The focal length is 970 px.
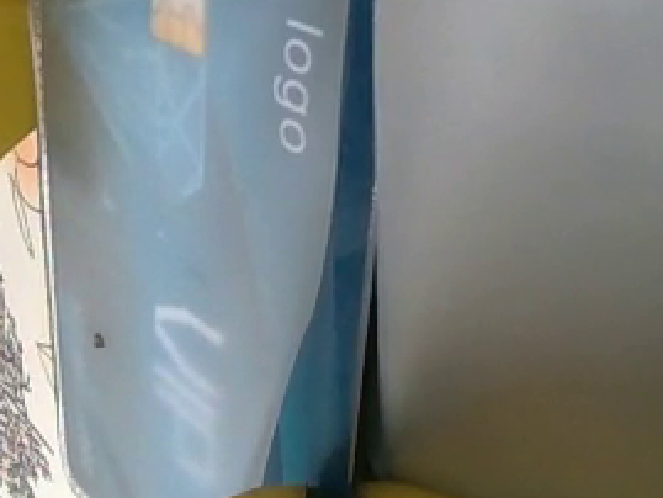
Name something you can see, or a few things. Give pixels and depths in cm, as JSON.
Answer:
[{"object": "blue card", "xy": [186, 188], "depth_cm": 9.6}]

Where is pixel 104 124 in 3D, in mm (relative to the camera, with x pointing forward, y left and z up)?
(104, 25, 14)

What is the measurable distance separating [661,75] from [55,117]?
0.08m

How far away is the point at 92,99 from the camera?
105 mm

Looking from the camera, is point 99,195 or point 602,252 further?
point 99,195

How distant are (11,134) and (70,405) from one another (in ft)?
0.13

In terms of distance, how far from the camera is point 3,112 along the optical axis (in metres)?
0.11

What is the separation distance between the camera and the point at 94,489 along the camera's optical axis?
5.32 inches

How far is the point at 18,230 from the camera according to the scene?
0.16 meters

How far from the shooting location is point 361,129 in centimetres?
7.6

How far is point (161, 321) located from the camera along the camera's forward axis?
10.7 centimetres

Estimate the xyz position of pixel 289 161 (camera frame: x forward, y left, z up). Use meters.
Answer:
(0.083, 0.004, 0.008)

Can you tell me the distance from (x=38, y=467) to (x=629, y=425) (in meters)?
0.14

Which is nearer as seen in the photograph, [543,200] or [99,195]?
[543,200]

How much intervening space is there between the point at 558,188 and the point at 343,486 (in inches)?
1.48

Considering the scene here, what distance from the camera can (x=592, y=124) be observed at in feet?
0.20

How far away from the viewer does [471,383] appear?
76 millimetres

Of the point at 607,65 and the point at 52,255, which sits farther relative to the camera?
the point at 52,255
